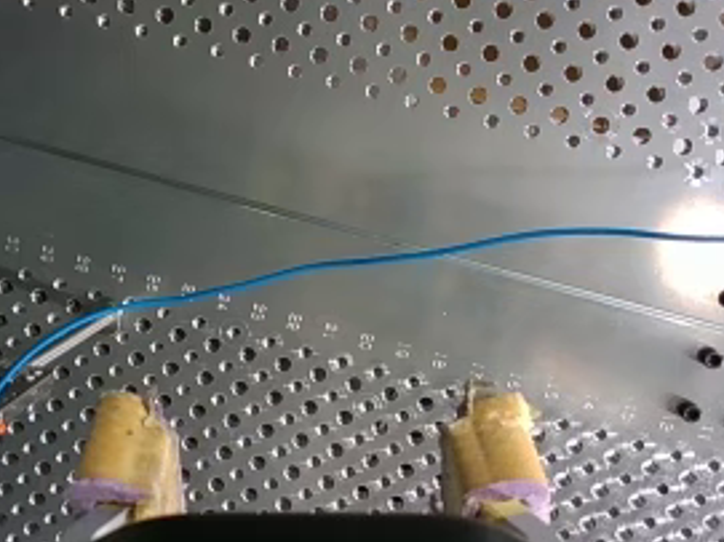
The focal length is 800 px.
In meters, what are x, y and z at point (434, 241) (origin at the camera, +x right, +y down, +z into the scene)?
(0.037, -0.015, 0.415)

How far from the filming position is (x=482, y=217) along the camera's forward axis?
412 mm

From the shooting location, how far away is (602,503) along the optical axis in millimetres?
435

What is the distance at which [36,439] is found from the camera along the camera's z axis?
44.6 centimetres

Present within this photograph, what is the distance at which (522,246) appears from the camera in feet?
1.355

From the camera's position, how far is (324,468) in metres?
0.441

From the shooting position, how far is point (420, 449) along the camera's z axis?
43.5cm

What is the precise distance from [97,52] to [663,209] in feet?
0.959

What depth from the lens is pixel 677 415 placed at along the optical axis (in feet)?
1.392

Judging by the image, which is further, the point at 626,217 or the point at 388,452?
the point at 388,452

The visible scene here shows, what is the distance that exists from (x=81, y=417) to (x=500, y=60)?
0.965 ft

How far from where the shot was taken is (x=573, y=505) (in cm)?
43.7

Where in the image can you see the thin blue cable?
(375, 260)

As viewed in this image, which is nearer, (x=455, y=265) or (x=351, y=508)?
(x=455, y=265)

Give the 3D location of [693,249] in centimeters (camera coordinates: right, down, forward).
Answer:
(16.2, -1.0, 41.0)

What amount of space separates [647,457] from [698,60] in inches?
7.83
